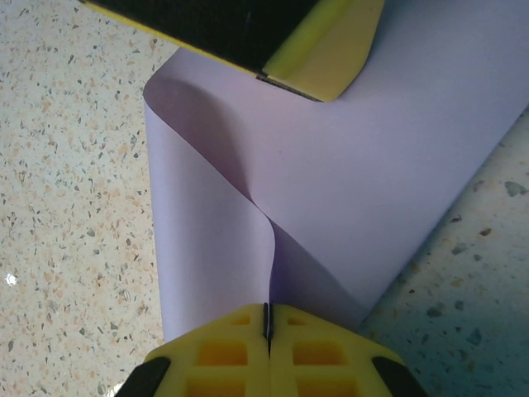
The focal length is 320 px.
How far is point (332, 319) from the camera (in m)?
0.089
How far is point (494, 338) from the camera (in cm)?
7.4
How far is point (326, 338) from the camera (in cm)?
7.1
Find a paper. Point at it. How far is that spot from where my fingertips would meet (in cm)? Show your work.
Where the fingertips would meet: pixel (270, 322), depth ≈ 9.3 cm
Paper: pixel (397, 166), depth ≈ 8.3 cm
Forward = object depth − fingertip depth = 8.3 − 9.3 = -1.0 cm
Right of the fingertips ≈ 3.3 cm
Down from the fingertips ≈ -4.4 cm
Straight-line distance = √(forward² + right² + down²) = √((-1.0)² + 3.3² + (-4.4)²) = 5.6 cm
